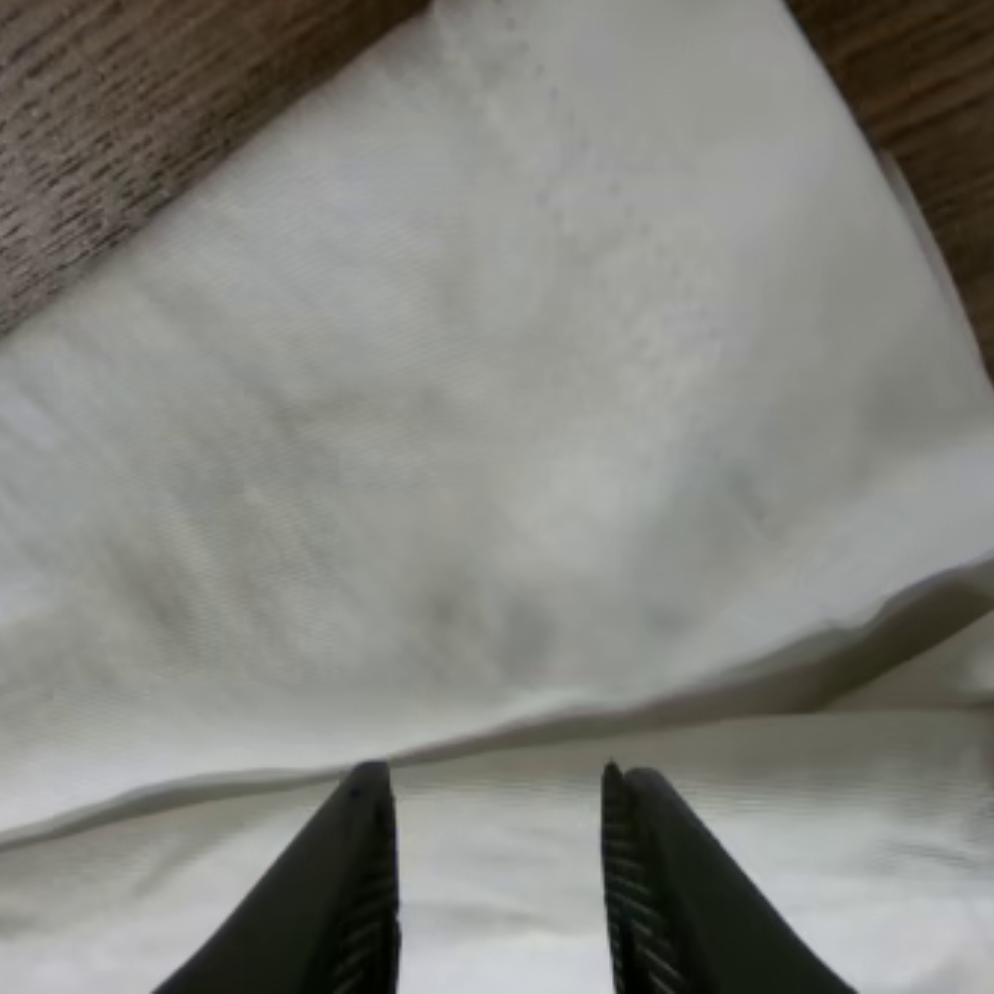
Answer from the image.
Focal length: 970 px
[request] Could you estimate how far the white cloth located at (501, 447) is from the fingertips of the gripper? Round it. Answer in a sentence.
[reply] From the end effector fingertips to the white cloth it is 4 centimeters.
